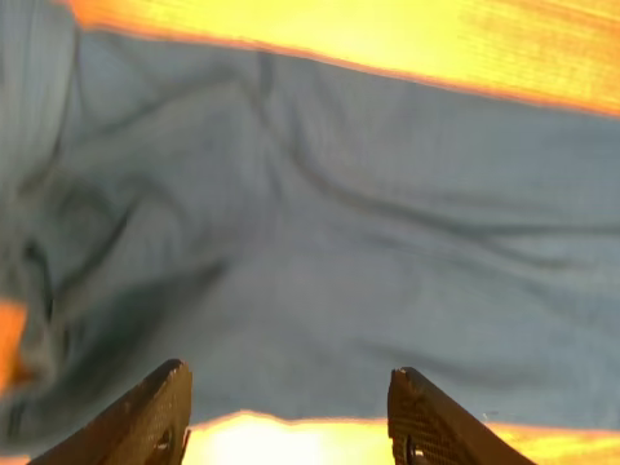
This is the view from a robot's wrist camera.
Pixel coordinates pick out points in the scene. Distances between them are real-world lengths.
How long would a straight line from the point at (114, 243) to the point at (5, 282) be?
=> 7.4 centimeters
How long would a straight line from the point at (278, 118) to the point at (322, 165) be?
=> 4.8 centimeters
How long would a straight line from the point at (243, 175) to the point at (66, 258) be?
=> 13.5 centimeters
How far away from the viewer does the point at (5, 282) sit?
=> 27.1 centimeters
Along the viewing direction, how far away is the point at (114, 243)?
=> 28.7 centimeters
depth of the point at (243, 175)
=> 30.4 centimeters
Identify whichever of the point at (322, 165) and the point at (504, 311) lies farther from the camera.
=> the point at (504, 311)
